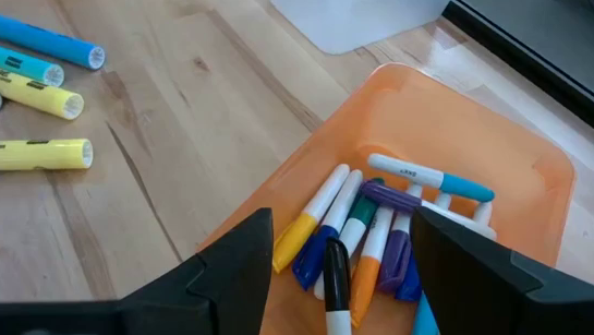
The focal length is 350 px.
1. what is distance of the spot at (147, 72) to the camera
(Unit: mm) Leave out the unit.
289
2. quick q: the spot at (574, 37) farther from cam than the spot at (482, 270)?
yes
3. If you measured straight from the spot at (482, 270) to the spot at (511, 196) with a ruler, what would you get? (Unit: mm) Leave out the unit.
194
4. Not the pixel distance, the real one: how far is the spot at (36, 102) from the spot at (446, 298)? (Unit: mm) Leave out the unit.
276
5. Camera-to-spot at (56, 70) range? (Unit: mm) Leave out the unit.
263
